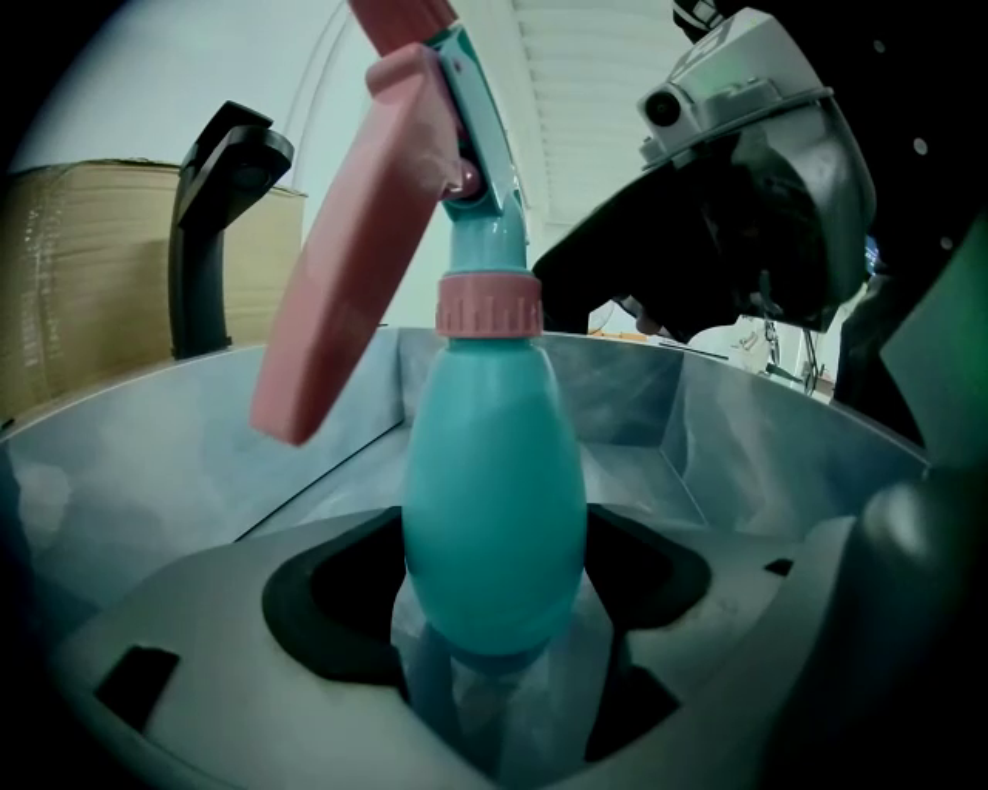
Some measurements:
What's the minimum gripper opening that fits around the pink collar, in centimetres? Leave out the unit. 1.7
